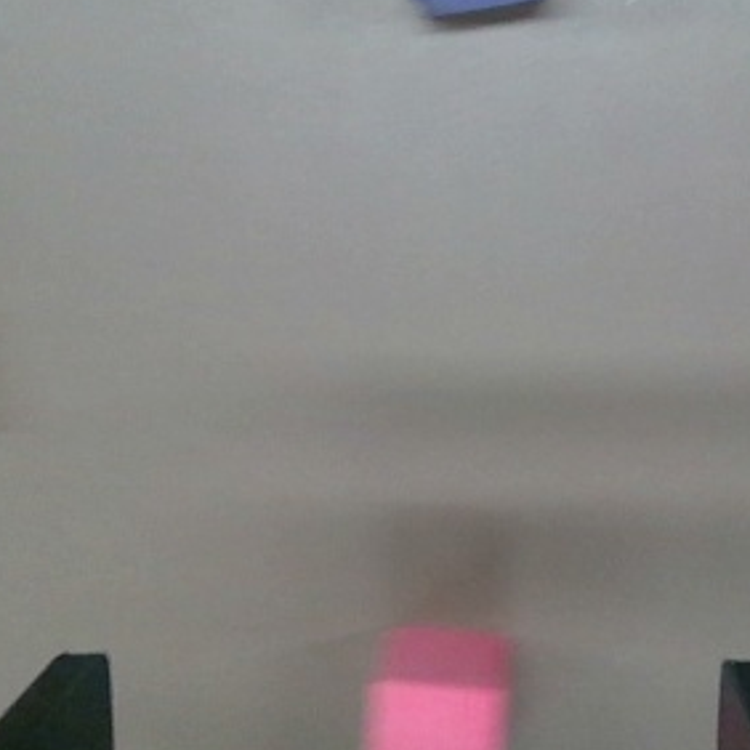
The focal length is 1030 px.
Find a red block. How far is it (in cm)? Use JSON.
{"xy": [434, 714], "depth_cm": 47.7}
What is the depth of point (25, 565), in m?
0.541
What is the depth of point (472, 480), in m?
0.523
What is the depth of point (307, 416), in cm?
52.3
